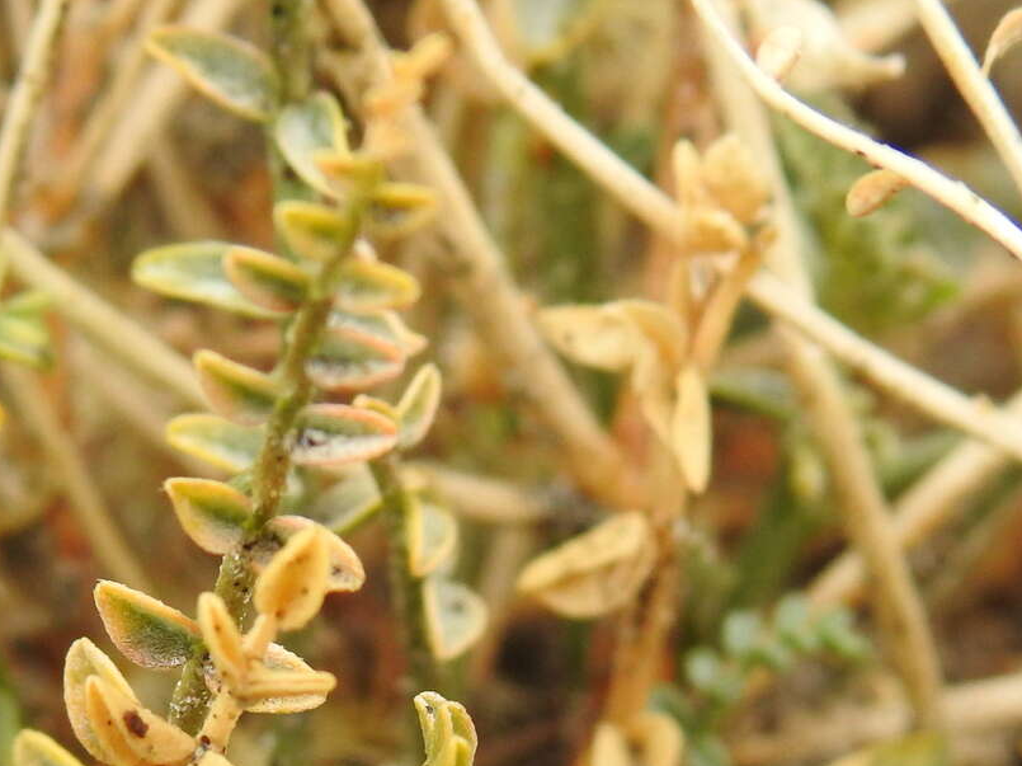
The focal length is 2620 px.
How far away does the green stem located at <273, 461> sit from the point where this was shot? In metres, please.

0.143 m.

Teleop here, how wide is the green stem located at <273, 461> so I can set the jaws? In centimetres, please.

0.2 cm.

